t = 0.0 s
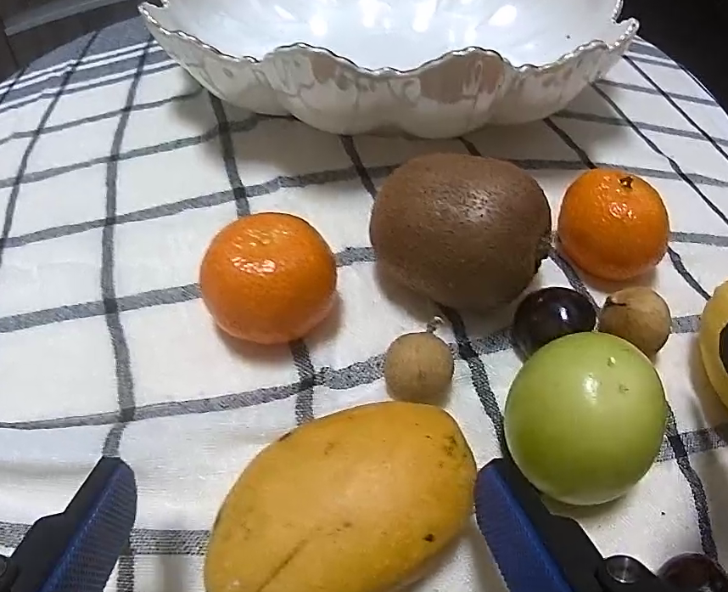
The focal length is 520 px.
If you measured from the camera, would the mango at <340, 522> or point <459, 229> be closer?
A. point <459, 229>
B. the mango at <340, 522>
B.
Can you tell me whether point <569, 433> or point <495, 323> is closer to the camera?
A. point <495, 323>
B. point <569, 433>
B.
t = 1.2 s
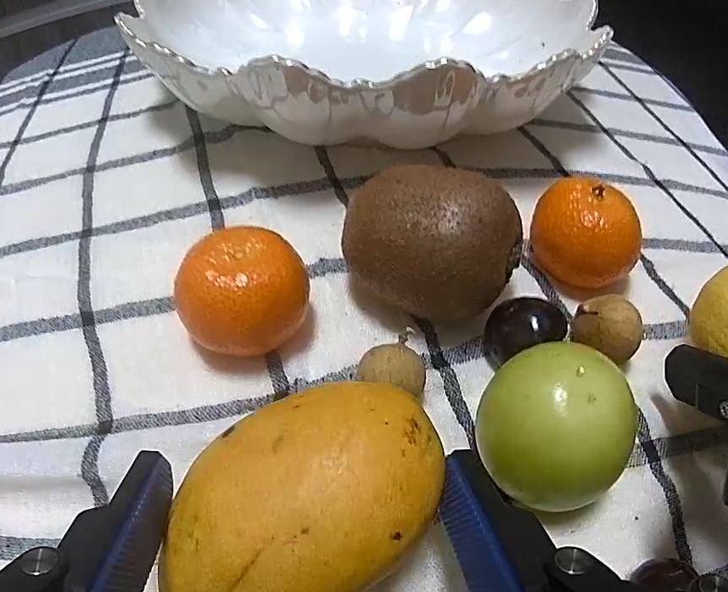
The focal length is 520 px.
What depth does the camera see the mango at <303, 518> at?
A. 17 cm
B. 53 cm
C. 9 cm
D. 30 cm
C.
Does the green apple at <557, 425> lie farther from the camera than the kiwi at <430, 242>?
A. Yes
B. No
B.
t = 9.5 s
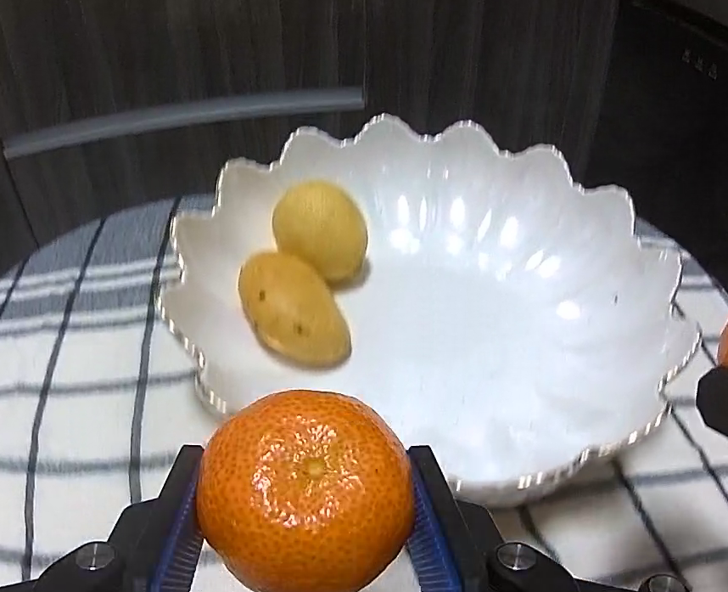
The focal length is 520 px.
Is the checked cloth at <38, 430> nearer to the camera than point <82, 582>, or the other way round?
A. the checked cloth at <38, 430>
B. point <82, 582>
B.
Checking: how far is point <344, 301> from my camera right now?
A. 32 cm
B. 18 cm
A.
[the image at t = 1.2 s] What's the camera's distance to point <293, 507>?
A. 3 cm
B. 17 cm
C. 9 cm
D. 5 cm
C.
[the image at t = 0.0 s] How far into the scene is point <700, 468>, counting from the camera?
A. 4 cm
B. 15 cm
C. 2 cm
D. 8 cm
B.
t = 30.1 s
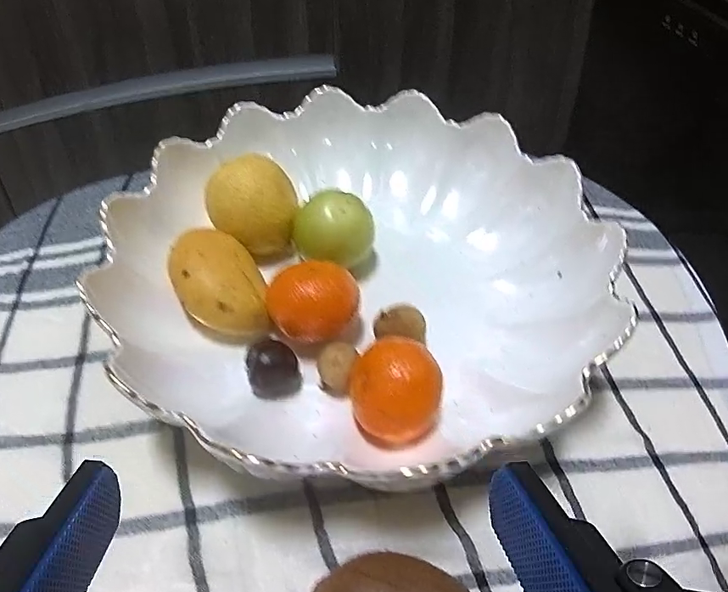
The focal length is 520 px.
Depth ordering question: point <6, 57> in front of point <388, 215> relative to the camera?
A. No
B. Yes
A.
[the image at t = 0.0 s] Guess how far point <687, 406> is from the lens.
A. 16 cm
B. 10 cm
A.
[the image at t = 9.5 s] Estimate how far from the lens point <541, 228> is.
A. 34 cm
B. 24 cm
A.
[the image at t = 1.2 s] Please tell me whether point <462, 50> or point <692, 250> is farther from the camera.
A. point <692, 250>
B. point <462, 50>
B.
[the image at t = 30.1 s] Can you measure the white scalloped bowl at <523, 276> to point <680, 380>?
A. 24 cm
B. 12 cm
B.
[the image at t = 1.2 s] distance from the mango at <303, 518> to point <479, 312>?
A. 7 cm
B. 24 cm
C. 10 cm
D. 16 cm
C.
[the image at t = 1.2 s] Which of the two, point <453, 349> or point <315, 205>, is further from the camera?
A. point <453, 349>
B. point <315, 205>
B.
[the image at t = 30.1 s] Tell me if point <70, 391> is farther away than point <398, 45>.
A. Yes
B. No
B.
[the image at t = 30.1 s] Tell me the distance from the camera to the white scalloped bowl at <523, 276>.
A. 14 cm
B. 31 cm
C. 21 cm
B.
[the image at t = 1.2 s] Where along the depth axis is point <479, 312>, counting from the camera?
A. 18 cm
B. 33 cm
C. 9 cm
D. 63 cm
A.
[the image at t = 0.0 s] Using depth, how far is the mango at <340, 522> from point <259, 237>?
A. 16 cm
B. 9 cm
B.
